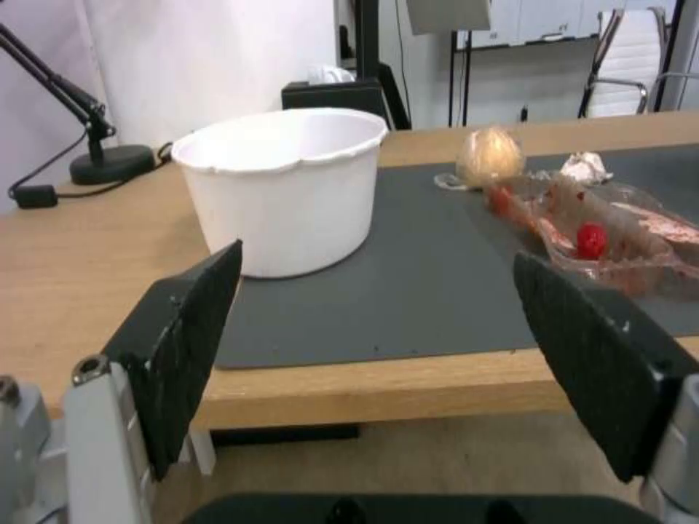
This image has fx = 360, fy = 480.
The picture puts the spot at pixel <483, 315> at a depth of 303mm.
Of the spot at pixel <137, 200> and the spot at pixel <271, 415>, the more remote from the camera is the spot at pixel <137, 200>.
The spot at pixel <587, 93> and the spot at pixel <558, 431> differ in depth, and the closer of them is the spot at pixel <558, 431>.
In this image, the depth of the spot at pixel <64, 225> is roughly 517mm.
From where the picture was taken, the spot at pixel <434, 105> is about 2906mm away.
